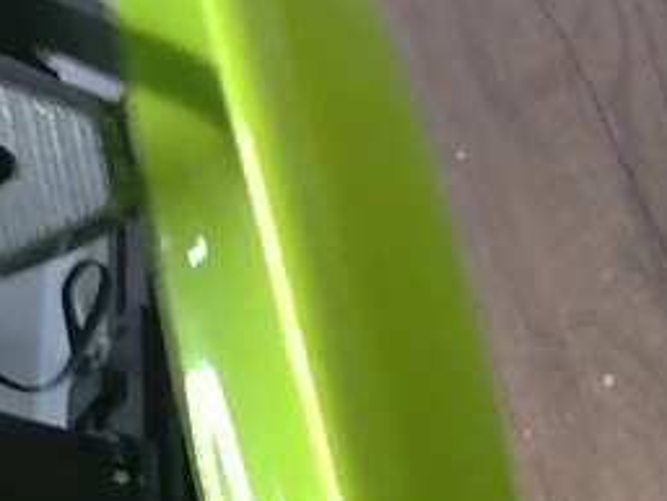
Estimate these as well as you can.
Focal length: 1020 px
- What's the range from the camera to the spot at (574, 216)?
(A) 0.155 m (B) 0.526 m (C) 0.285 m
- C
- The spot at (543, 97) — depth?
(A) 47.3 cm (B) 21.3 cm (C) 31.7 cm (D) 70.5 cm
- C
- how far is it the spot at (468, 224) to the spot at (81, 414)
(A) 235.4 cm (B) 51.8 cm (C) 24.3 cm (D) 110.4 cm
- C
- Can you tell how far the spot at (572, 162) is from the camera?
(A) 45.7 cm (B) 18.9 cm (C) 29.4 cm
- C
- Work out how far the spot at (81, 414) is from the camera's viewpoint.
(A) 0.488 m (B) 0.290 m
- A
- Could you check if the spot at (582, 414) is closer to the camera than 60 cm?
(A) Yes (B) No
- A
